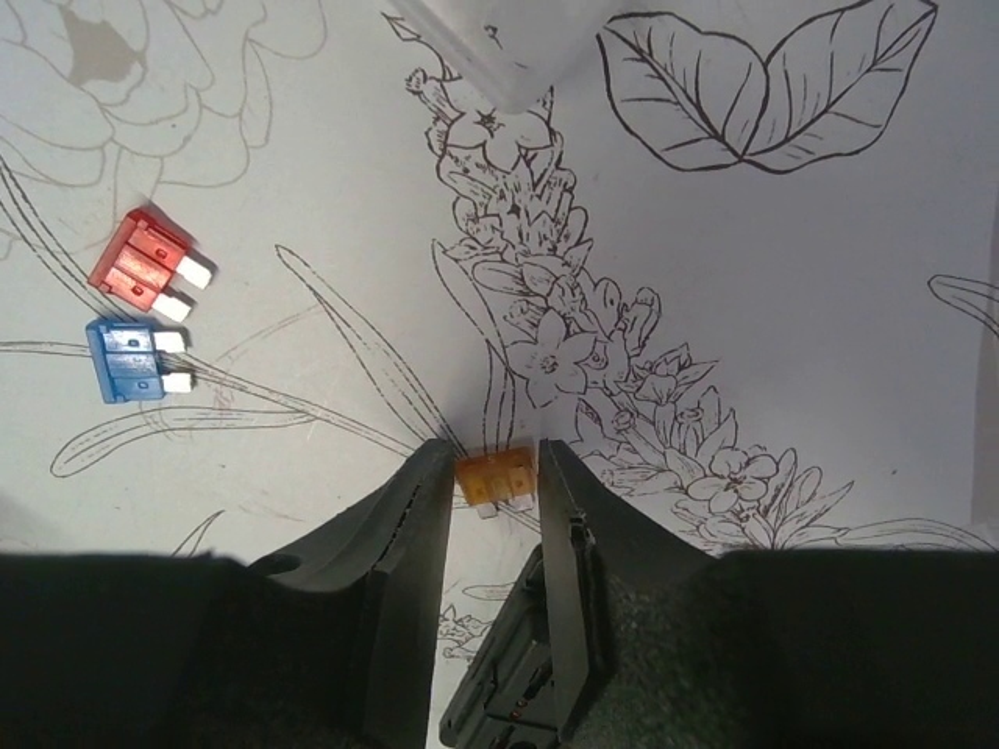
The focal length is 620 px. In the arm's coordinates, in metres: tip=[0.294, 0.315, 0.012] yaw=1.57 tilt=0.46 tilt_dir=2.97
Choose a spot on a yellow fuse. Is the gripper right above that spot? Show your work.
Yellow fuse: at (501, 476)
Spot straight below the gripper: (480, 444)
Gap right in the image ≈ 0.005 m
Gap up in the image ≈ -0.007 m
Image right, in the arm's axes = (cos(yaw), sin(yaw)) = (cos(1.57), sin(1.57)) = (0.001, 1.000)
Image up, in the arm's axes = (-sin(yaw), cos(yaw)) = (-1.000, 0.001)
Move = gap right × image right + gap up × image up = 0.005 × (0.001, 1.000) + (-0.007) × (-1.000, 0.001) = (0.007, 0.005) m
Goal = tip + move = (0.294, 0.315) + (0.007, 0.005) = (0.301, 0.320) m
Distance to move = √(0.007² + 0.005²) = 0.009 m
Lined up (within 0.02 m)? 0.009 < 0.02, so yes
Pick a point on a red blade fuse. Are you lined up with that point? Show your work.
Red blade fuse: at (144, 256)
Spot straight below the gripper: (480, 444)
Gap right in the image ≈ -0.068 m
Gap up in the image ≈ 0.050 m
Image right, in the arm's axes = (cos(yaw), sin(yaw)) = (cos(1.57), sin(1.57)) = (0.001, 1.000)
Image up, in the arm's axes = (-sin(yaw), cos(yaw)) = (-1.000, 0.001)
Move = gap right × image right + gap up × image up = -0.068 × (0.001, 1.000) + 0.050 × (-1.000, 0.001) = (-0.050, -0.068) m
Goal = tip + move = (0.294, 0.315) + (-0.050, -0.068) = (0.244, 0.247) m
Distance to move = √((-0.050)² + (-0.068)²) = 0.084 m
Lined up (within 0.02 m)? 0.084 ≥ 0.02, so no
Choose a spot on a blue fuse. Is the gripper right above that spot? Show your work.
Blue fuse: at (127, 350)
Spot straight below the gripper: (480, 444)
Gap right in the image ≈ -0.077 m
Gap up in the image ≈ 0.029 m
Image right, in the arm's axes = (cos(yaw), sin(yaw)) = (cos(1.57), sin(1.57)) = (0.001, 1.000)
Image up, in the arm's axes = (-sin(yaw), cos(yaw)) = (-1.000, 0.001)
Move = gap right × image right + gap up × image up = -0.077 × (0.001, 1.000) + 0.029 × (-1.000, 0.001) = (-0.029, -0.077) m
Goal = tip + move = (0.294, 0.315) + (-0.029, -0.077) = (0.265, 0.238) m
Distance to move = √((-0.029)² + (-0.077)²) = 0.082 m
Lined up (within 0.02 m)? 0.082 ≥ 0.02, so no
